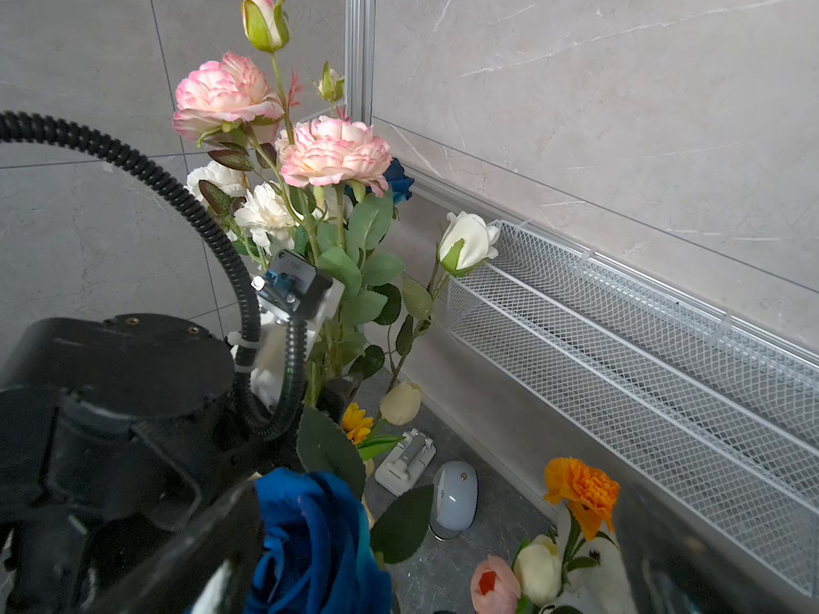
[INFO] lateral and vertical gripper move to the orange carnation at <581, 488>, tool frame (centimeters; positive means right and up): [10.5, -16.7]
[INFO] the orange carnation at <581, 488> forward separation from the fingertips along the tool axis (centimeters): 12.7
